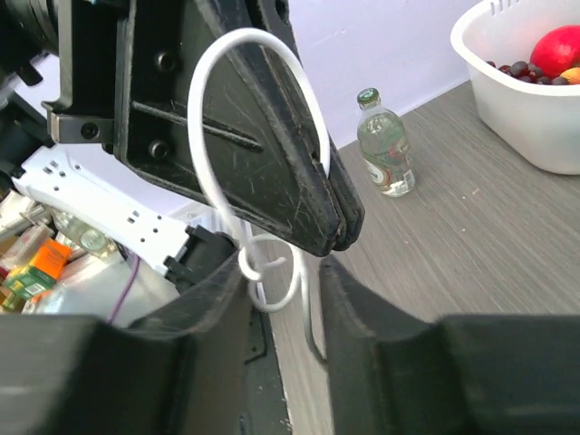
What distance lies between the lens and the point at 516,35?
1.725 feet

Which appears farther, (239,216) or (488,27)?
(488,27)

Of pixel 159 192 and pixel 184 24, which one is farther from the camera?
pixel 159 192

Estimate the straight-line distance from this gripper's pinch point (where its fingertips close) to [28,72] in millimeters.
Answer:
194

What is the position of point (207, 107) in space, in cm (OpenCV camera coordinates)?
(-2.7, -3.5, 11.4)

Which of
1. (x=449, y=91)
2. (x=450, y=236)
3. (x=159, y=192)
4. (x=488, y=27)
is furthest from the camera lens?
(x=159, y=192)

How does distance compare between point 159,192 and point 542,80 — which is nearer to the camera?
point 542,80

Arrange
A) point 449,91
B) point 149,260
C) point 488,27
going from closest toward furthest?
point 149,260 → point 488,27 → point 449,91

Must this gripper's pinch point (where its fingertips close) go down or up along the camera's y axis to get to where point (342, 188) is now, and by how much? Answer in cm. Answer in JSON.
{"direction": "up", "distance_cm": 2.6}

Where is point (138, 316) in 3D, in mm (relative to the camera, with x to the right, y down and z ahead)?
(-271, 176, 623)

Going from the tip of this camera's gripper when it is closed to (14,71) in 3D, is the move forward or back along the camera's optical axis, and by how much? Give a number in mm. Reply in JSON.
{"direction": "forward", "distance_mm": 46}

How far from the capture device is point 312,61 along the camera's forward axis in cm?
63.7

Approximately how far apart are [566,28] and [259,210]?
0.615 metres

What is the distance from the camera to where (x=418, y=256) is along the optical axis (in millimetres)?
458

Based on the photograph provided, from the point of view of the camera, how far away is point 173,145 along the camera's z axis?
0.128 metres

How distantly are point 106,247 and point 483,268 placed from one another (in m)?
0.721

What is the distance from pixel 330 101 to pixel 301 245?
637 millimetres

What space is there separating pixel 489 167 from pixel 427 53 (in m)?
0.296

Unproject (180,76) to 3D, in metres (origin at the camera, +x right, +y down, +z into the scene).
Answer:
(-0.038, -0.048, 0.121)

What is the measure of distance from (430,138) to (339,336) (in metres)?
0.568

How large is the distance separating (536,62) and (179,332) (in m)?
0.647

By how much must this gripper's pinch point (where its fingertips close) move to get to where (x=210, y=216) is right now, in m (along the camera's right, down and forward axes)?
(-0.160, -0.020, 0.568)

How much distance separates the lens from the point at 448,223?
0.470 meters

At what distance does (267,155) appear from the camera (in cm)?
10.5

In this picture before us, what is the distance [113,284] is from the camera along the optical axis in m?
0.720

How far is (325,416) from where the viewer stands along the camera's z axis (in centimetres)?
38.1

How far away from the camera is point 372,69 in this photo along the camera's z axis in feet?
2.192
